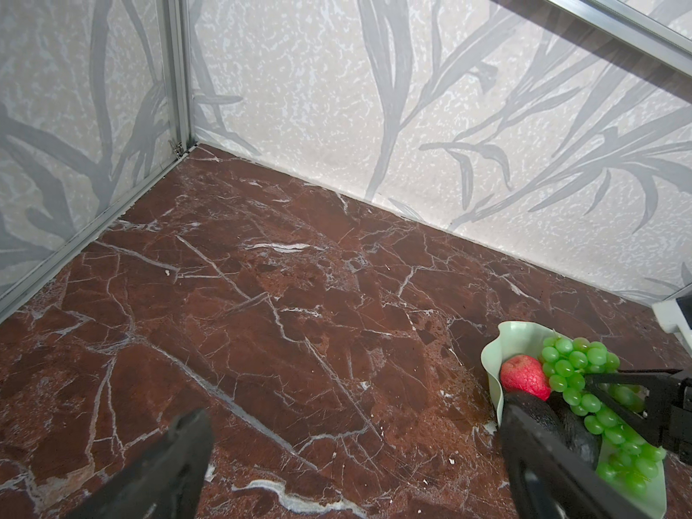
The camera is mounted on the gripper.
left or right for the red fruit
[A] left [B] right
[B]
How far ahead of the fingertips is the red fruit, measured along the gripper's pointing direction?
[A] 21.5 cm [B] 35.6 cm [C] 12.9 cm
[A]
